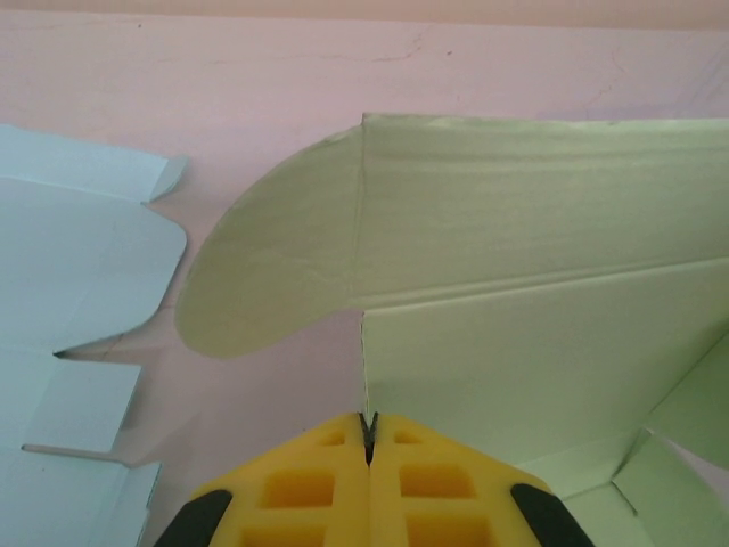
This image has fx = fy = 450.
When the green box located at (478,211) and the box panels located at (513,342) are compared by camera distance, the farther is the box panels.
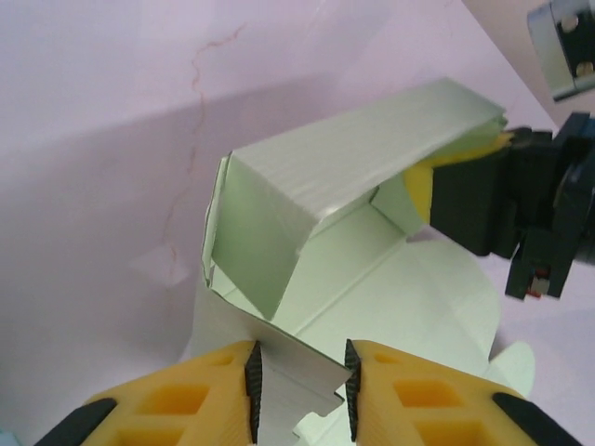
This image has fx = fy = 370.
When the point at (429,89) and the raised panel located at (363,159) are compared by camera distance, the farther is the point at (429,89).
